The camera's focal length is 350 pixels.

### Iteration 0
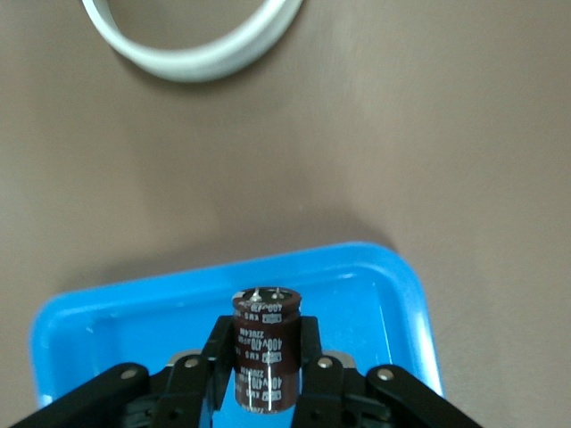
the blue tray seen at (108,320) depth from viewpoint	25.1 centimetres
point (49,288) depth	26.7 centimetres
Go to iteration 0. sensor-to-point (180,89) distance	24.5 centimetres

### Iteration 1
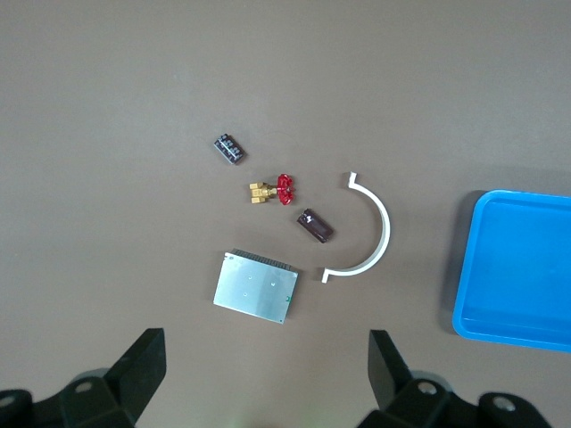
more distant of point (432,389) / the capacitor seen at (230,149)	The capacitor seen at (230,149)
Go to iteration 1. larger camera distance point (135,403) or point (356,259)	Point (356,259)
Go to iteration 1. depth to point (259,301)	60.5 centimetres
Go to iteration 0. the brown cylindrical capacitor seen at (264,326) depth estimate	13.7 centimetres
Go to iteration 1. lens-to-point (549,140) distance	56.8 centimetres
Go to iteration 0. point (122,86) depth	25.3 centimetres
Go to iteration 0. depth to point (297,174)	23.0 centimetres
